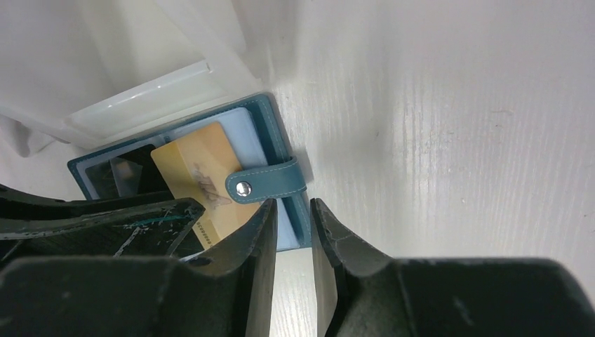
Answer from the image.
The gold-tan card lies at roughly 191 millimetres from the camera.
The arm's lateral step to align the jaws with the gold-tan card is 62 millimetres left.
